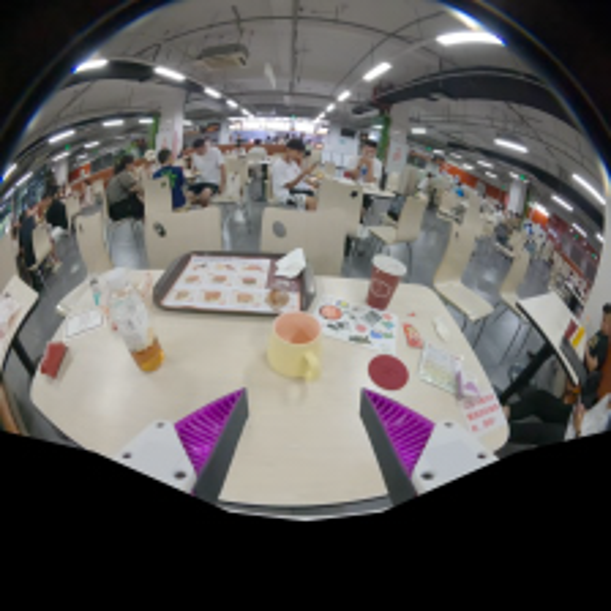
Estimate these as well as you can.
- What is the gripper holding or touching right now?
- The gripper is open and isn't holding anything.
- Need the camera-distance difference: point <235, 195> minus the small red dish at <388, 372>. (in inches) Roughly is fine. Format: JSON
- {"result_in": 82}
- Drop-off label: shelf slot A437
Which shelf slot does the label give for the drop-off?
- The label gives shelf slot A437.
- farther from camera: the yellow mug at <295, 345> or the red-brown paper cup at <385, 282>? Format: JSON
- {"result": "red-brown paper cup"}
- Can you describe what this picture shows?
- A fisheye view of a busy dining hall, with a pale table in front holding a tray, cups and papers, and people seated at tables behind it.
